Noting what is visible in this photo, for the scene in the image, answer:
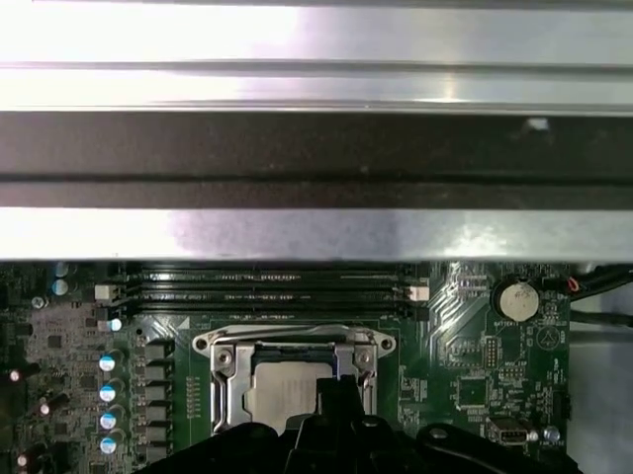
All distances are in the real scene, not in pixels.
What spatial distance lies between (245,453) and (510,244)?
0.10 meters

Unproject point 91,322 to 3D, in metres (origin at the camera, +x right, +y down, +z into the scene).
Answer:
(-0.113, 0.041, 0.197)

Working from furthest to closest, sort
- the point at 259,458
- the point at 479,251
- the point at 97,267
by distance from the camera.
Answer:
1. the point at 97,267
2. the point at 479,251
3. the point at 259,458

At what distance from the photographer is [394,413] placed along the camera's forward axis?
0.662ft

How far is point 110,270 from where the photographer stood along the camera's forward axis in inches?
7.12

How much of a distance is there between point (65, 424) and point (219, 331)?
93 mm

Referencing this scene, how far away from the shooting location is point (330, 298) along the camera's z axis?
0.20 m

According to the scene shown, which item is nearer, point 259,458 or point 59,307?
point 259,458

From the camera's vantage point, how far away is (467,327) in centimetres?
20.1

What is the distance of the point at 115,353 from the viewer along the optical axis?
19.5 centimetres

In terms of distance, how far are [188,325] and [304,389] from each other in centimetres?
6.6

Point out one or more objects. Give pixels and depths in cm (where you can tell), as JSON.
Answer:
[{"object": "case wall", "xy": [316, 148]}, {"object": "cpu", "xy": [276, 391], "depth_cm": 19.2}]

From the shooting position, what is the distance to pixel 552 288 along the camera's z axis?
0.653 feet

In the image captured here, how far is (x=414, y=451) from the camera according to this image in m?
0.10

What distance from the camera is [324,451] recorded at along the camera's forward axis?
0.09 m

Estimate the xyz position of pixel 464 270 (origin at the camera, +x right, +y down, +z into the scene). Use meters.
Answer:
(0.077, 0.015, 0.201)

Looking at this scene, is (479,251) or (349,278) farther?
(349,278)

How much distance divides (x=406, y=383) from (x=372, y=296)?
49 mm
